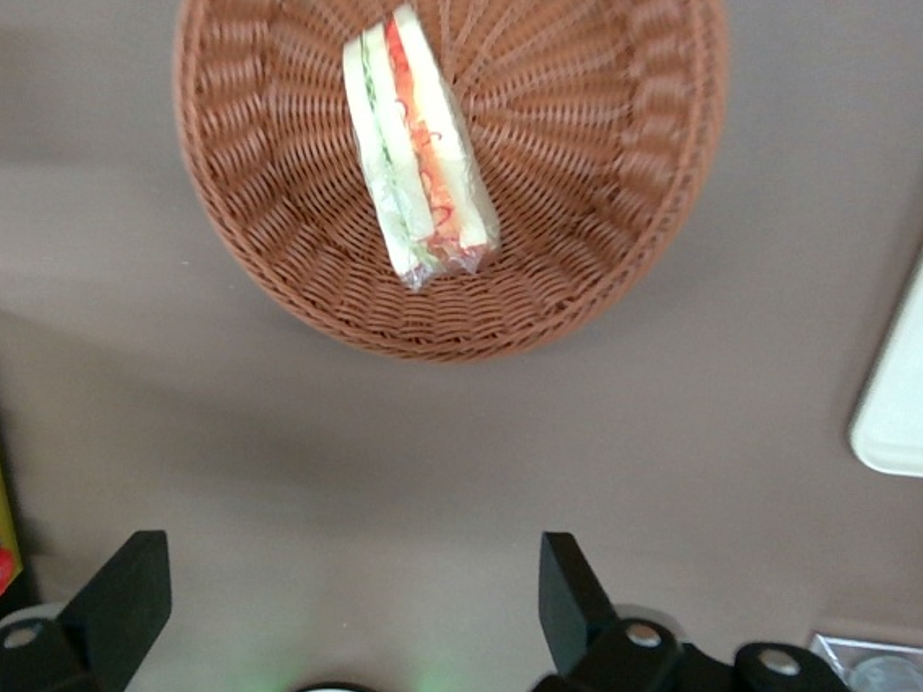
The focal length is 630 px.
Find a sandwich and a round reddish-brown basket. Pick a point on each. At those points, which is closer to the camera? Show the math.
Sandwich: at (419, 152), depth ≈ 31.1 cm
Round reddish-brown basket: at (258, 249), depth ≈ 39.2 cm
Comparison: 31.1 < 39.2
Closer: sandwich
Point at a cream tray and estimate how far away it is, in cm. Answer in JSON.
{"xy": [894, 414], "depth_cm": 44.0}
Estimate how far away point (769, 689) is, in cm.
8.9
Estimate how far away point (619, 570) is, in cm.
52.0
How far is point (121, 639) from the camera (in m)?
0.123
